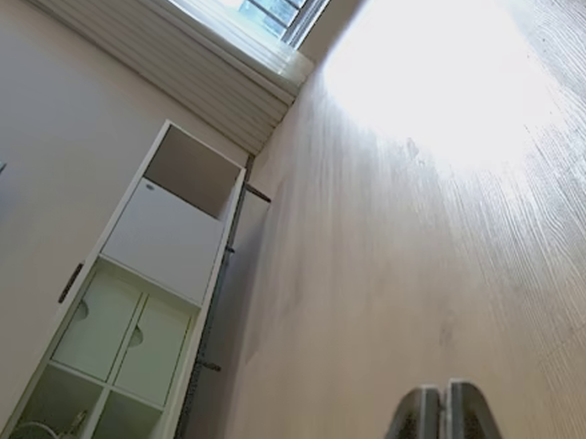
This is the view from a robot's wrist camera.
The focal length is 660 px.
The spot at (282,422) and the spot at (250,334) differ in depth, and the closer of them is the spot at (282,422).
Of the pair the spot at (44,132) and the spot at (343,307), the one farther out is the spot at (44,132).
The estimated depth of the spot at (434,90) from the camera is one hundred seventy-two centimetres.
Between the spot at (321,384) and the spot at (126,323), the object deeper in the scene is the spot at (126,323).
